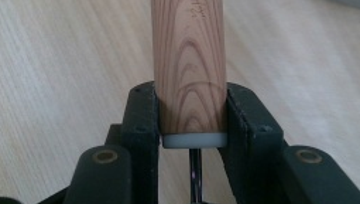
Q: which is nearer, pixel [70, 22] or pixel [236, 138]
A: pixel [236, 138]
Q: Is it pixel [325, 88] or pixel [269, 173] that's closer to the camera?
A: pixel [269, 173]
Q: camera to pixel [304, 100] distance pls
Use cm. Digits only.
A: 12.7
